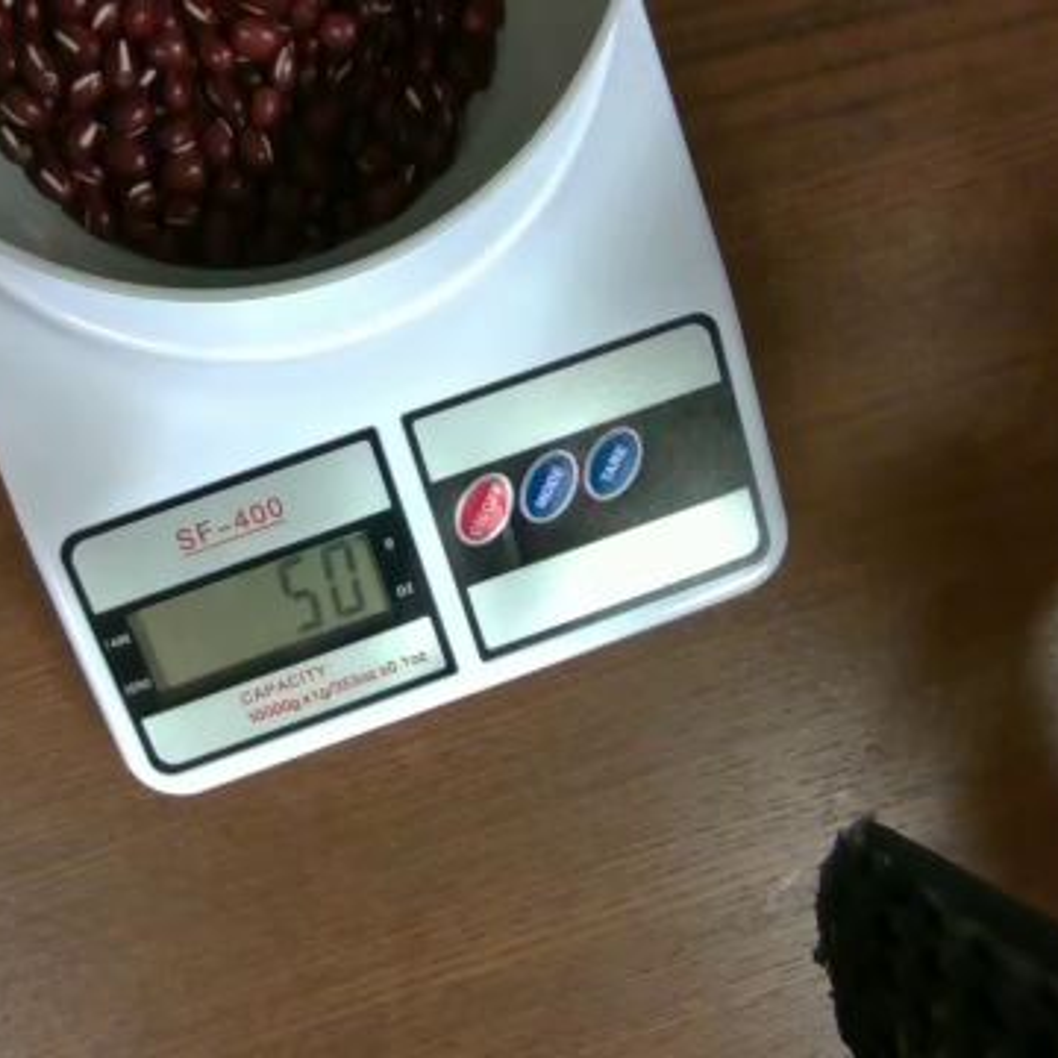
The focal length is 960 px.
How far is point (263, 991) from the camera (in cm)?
22.6
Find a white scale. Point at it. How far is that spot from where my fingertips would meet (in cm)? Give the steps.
Where the fingertips would meet: pixel (383, 868), depth ≈ 9.5 cm
White scale: pixel (348, 530), depth ≈ 19.9 cm
Forward = object depth - fingertip depth = 19.9 - 9.5 = 10.4 cm
Right of the fingertips ≈ -0.8 cm
Down from the fingertips ≈ -3.4 cm
Straight-line distance = √(forward² + right² + down²) = √(10.4² + (-0.8)² + (-3.4)²) = 11.0 cm
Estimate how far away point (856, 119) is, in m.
0.220
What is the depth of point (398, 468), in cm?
19.7
